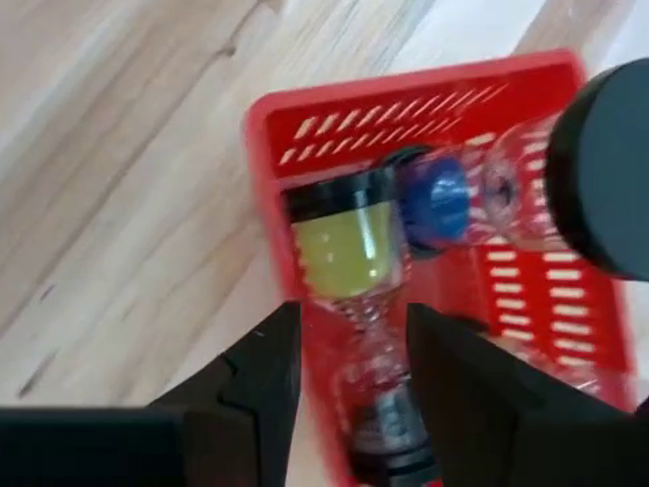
Distance of the black round roll @ (644, 171) from the lens, in cm? Number only.

8.8

Is point (634, 298) more in the foreground than point (440, 180)? (Y/N)

N

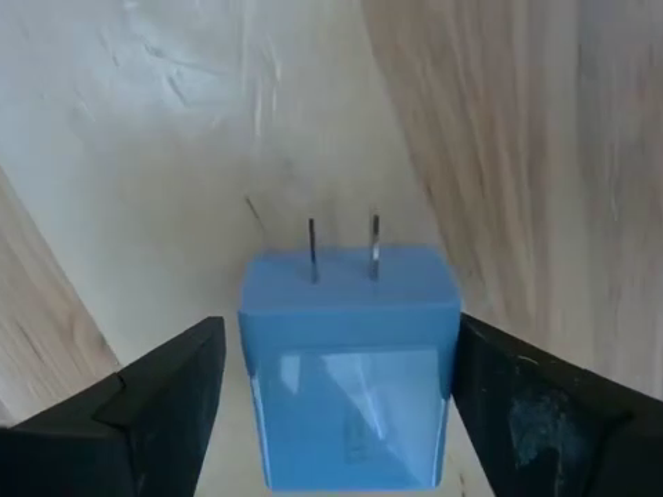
Distance of the blue plug adapter @ (346, 362) from the lens, in cm? Number only.

9.5

Is point (558, 421) more in the foreground than point (337, 424)? (Y/N)

Y

